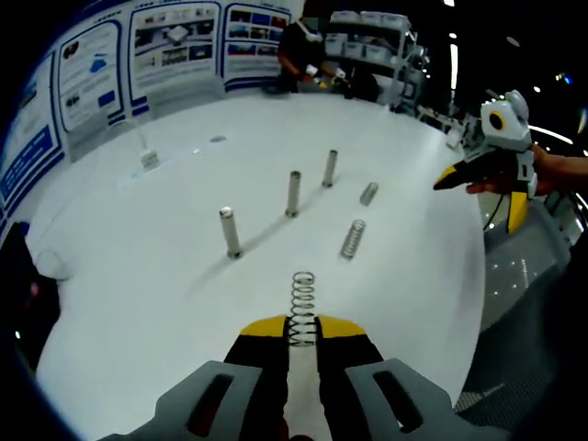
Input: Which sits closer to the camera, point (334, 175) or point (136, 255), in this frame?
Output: Going with point (136, 255).
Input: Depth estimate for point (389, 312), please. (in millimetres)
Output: That's 159 millimeters.
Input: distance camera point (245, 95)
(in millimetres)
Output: The camera is 1933 millimeters from point (245, 95).
